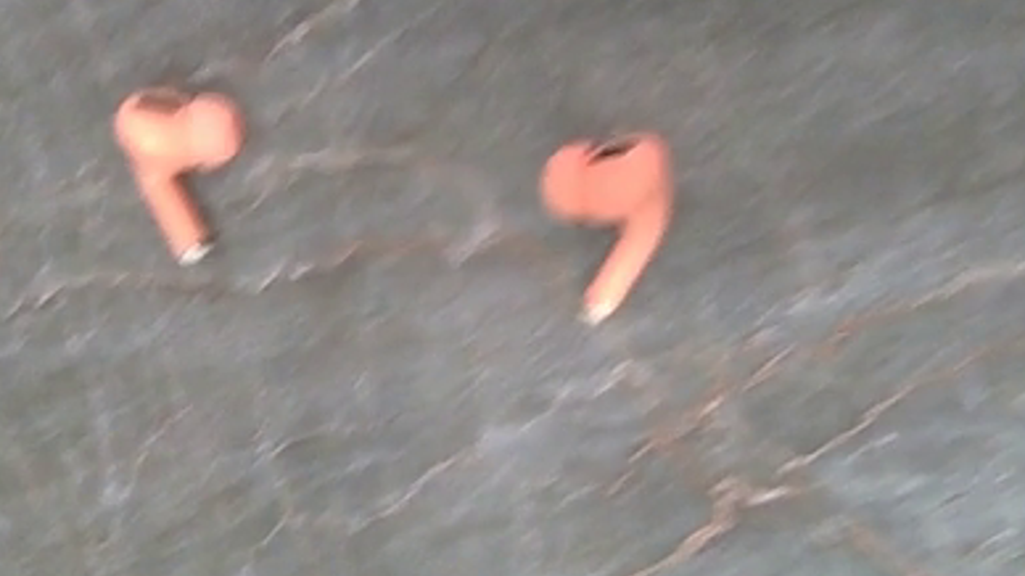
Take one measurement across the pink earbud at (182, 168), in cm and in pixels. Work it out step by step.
Physical size ≈ 2.3 cm
Opposite edges: (138, 189), (241, 141)
Size in pixels = √((241 - 138)² + (189 - 141)²) = 114 px
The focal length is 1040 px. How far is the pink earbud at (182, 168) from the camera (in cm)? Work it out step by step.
Distance from the camera = focal length · physical size / size in pixels = 1040 · 2.3 / 114 = 21.0 cm
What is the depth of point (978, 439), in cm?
18.0
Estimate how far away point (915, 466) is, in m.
0.18
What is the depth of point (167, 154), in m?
0.20
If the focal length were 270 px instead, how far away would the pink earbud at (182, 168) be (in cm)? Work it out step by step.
Distance from the camera = focal length · physical size / size in pixels = 270 · 2.3 / 114 = 5.4 cm
